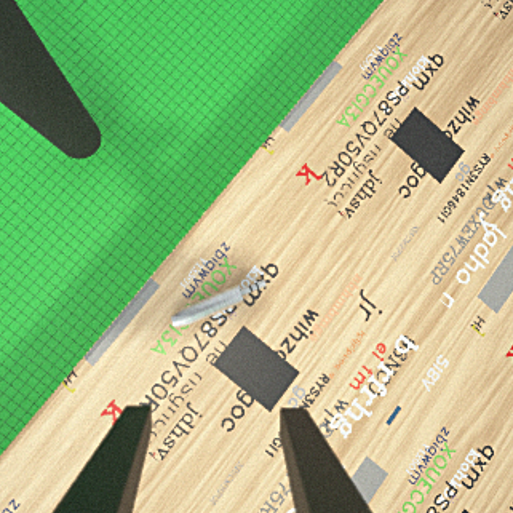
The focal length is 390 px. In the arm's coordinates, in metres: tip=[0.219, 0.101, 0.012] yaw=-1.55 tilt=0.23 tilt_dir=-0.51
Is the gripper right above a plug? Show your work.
Plug: at (213, 304)
Where the gripper would land: (196, 337)
Error right in the picture ≈ 0.006 m
Error up in the picture ≈ 0.018 m
Picture right, in the arm's axes = (cos(yaw), sin(yaw)) = (cos(-1.55), sin(-1.55)) = (0.021, -1.000)
Picture up, in the arm's axes = (-sin(yaw), cos(yaw)) = (1.000, 0.021)
Move = error right × picture right + error up × picture up = 0.006 × (0.021, -1.000) + 0.018 × (1.000, 0.021) = (0.018, -0.006) m
Target = tip + move = (0.219, 0.101) + (0.018, -0.006) = (0.237, 0.095) m
Length of the move = √(0.018² + (-0.006)²) = 0.019 m
Lined up (within 0.02 m)? 0.019 < 0.02, so yes
